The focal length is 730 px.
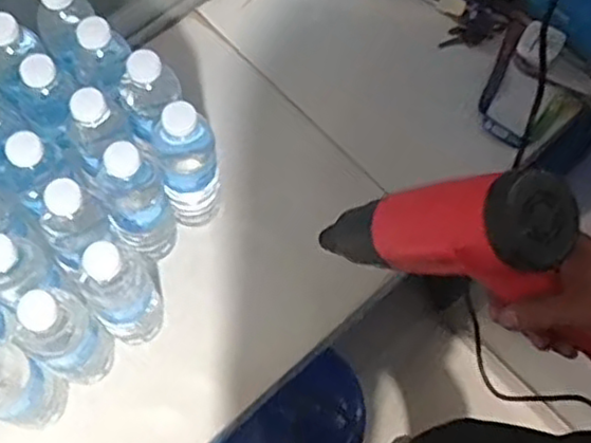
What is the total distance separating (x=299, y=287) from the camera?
827mm

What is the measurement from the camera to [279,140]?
2.854ft

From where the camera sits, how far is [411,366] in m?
1.65

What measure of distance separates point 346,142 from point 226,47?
0.20m

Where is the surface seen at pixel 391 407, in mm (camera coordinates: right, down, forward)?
(209, 409, 1647)

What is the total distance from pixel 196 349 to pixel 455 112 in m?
0.42

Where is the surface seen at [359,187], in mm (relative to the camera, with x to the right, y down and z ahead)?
(74, -39, 850)

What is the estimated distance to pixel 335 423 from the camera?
1248 millimetres

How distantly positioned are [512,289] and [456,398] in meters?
1.16

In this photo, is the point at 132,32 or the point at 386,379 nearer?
the point at 132,32

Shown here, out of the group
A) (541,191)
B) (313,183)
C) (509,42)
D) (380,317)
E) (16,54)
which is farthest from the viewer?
(380,317)

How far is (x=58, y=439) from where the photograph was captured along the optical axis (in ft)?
2.43

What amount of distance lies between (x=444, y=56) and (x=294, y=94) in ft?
0.66

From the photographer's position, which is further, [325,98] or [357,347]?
[357,347]

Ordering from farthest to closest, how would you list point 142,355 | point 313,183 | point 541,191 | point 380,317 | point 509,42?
point 380,317
point 509,42
point 313,183
point 142,355
point 541,191

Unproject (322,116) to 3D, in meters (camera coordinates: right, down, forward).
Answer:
(0.033, -0.128, 0.895)

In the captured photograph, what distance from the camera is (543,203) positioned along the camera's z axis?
511 mm

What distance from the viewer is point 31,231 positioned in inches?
26.70

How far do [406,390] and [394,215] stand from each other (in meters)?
1.13

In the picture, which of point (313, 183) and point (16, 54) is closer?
point (16, 54)

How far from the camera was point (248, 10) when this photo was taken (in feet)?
3.11

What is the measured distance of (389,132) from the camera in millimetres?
889

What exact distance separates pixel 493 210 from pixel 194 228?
0.40 meters
